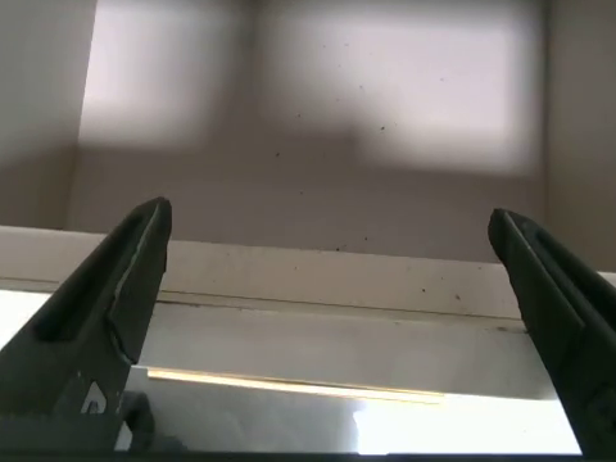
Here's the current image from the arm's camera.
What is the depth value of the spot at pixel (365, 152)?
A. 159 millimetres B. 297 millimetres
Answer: B
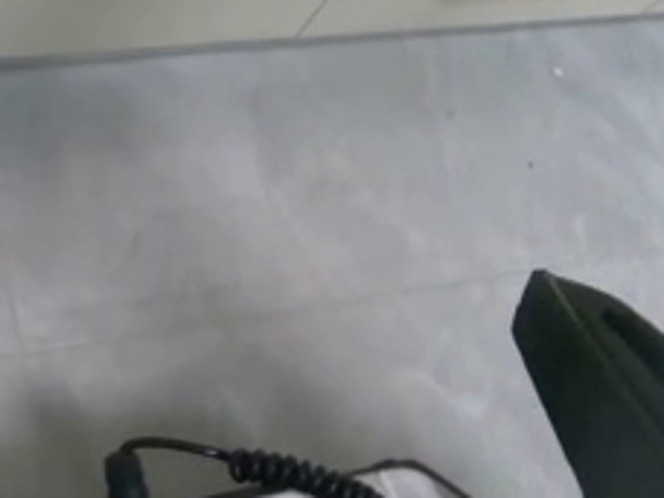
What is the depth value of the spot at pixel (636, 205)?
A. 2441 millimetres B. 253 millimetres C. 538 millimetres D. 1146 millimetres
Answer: D
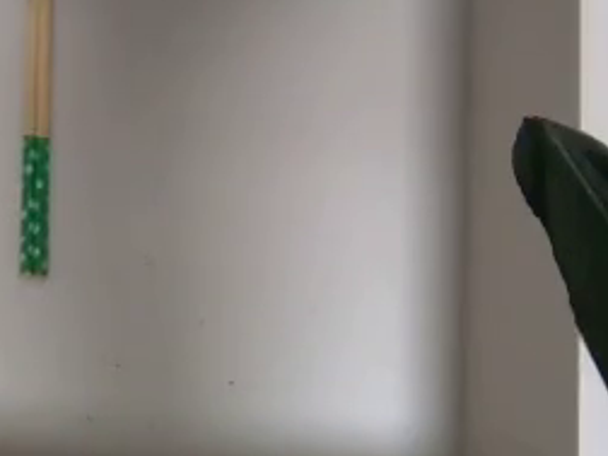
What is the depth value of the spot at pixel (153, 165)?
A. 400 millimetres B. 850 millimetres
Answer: A
